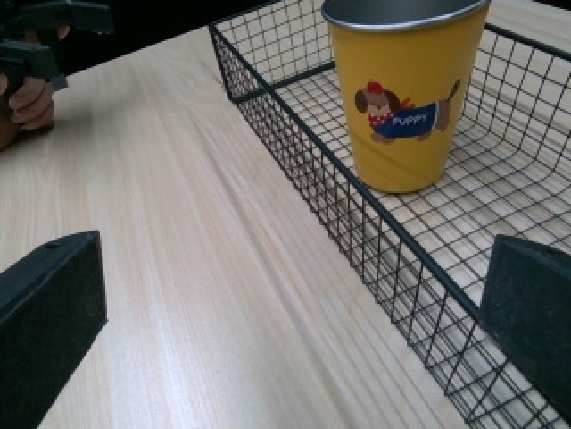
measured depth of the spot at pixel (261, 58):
0.442m
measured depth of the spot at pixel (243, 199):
0.285m
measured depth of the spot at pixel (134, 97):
0.426m
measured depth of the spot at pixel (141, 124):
0.383m
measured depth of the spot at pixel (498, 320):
0.081m
